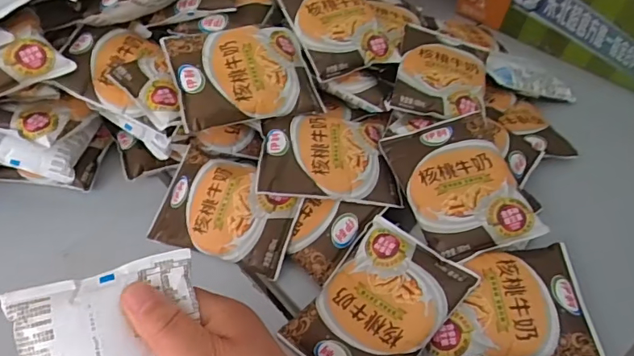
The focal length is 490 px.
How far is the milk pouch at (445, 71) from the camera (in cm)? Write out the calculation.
Edge pixels: (397, 67), (485, 84)
Actual span ≈ 9.1 cm
Span in pixels = √((485 - 397)² + (84 - 67)²) = 90 px
Distance = focal length · actual span / span in pixels = 490 · 9.1 / 90 = 49.5 cm
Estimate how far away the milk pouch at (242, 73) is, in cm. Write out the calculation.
Edge pixels: (174, 84), (305, 61)
Actual span ≈ 12.0 cm
Span in pixels = √((305 - 174)² + (84 - 61)²) = 133 px
Distance = focal length · actual span / span in pixels = 490 · 12.0 / 133 = 44.2 cm
